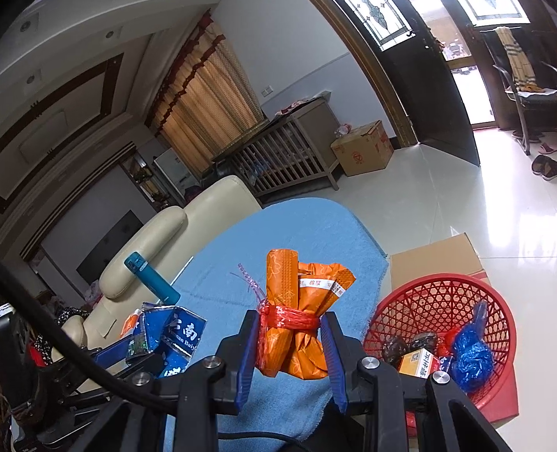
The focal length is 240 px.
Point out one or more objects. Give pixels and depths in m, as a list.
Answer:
- basket (432, 298): 0.318 m
- small orange box (417, 362): 0.244 m

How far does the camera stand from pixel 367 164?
6.791 ft

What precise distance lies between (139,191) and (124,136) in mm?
1226

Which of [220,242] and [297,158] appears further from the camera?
[297,158]

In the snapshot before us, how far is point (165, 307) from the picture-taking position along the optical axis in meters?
0.174

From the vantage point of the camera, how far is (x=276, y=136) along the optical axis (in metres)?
2.182

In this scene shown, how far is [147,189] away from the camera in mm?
4322

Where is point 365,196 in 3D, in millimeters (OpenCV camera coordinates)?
(684, -245, 1814)

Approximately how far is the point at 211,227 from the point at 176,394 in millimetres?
1072

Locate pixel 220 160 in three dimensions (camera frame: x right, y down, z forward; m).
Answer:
(-0.716, -0.819, 2.830)

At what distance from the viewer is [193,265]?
0.902 metres

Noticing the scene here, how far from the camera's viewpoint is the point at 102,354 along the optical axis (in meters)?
0.154

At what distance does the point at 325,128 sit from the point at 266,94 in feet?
3.249

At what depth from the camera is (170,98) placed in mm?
3388

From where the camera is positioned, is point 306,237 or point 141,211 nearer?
point 306,237

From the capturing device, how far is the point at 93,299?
2185 millimetres

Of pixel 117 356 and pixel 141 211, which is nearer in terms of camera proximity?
pixel 117 356

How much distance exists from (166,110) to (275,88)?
7.605ft
